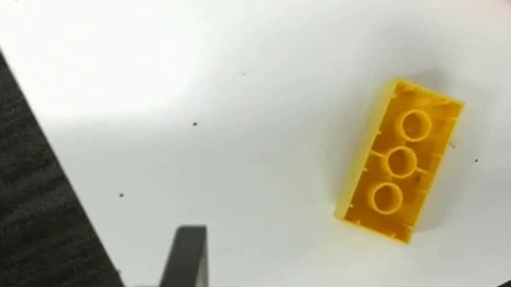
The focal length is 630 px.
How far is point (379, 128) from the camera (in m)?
0.28
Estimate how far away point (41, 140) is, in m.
1.03
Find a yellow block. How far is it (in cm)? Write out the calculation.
Position in the image: (400, 159)
Endpoints: (370, 230), (427, 88)
Size in pixels = sqrt((427 - 370)^2 + (230 - 88)^2) = 153 px
Physical size ≈ 6.5 cm
Distance from the camera = focal length * physical size / size in pixels = 630 * 6.5 / 153 = 26.8 cm
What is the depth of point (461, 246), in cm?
30.0
